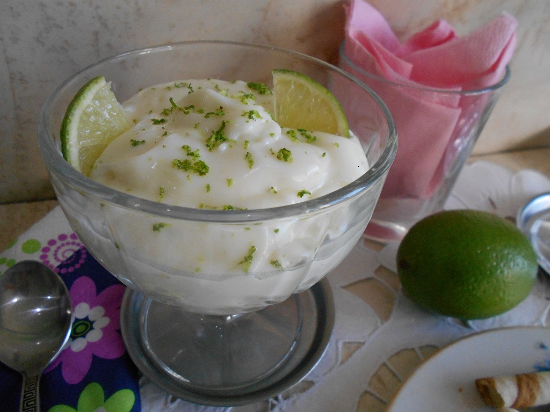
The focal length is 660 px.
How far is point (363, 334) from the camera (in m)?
0.253
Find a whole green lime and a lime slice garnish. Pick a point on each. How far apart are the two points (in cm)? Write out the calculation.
Whole green lime: pixel (465, 265), depth ≈ 24.8 cm
Lime slice garnish: pixel (91, 124), depth ≈ 21.4 cm
Gap in the image plane ≈ 14.1 cm
Depth gap = 24.8 - 21.4 = 3.4 cm
Straight-line distance = sqrt(gap in the image plane^2 + depth gap^2) = sqrt(14.1^2 + 3.4^2) = 14.5 cm
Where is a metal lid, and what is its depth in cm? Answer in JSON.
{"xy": [228, 391], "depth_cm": 22.8}
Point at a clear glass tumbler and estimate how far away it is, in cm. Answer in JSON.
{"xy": [425, 146], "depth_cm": 29.1}
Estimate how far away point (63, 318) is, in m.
0.241
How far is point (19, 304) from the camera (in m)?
0.236
